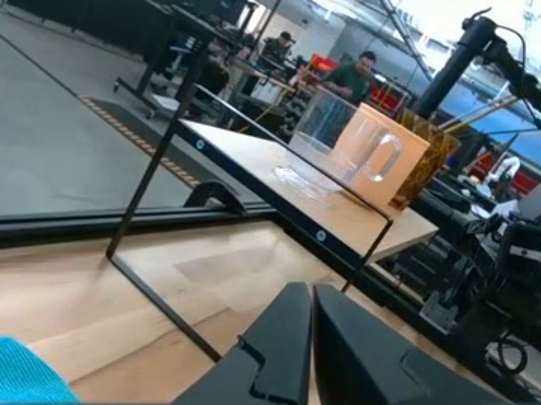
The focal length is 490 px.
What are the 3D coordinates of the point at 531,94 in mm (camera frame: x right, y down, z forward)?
(718, -299, 1355)

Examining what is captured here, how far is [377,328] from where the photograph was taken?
80 mm

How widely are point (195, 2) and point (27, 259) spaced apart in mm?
3937

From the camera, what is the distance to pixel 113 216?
0.557 metres

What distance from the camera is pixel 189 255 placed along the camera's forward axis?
612mm

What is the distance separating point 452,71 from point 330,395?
1250 millimetres

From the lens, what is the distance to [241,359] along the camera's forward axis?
0.227 ft

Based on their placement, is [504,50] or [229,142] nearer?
[229,142]

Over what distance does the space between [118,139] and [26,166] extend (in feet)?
2.329

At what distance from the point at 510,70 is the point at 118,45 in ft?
11.728

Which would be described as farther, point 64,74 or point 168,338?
point 64,74

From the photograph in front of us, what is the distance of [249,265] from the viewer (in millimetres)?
664

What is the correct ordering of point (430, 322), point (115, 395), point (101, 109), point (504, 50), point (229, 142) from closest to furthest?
point (115, 395) < point (229, 142) < point (430, 322) < point (504, 50) < point (101, 109)

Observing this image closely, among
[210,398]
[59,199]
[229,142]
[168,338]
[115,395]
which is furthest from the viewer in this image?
[59,199]

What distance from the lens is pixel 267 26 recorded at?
399.4cm

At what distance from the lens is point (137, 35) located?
4.180m

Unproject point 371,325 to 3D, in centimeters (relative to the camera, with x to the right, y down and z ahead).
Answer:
(1.7, 2.1, 8.1)

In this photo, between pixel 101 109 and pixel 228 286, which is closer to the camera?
pixel 228 286

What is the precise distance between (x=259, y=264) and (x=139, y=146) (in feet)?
7.212

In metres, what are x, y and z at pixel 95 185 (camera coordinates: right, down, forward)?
(-0.766, -0.072, 2.132)

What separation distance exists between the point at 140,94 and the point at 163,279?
312.1 cm

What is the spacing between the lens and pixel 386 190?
1.748 ft

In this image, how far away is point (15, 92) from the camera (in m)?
2.544
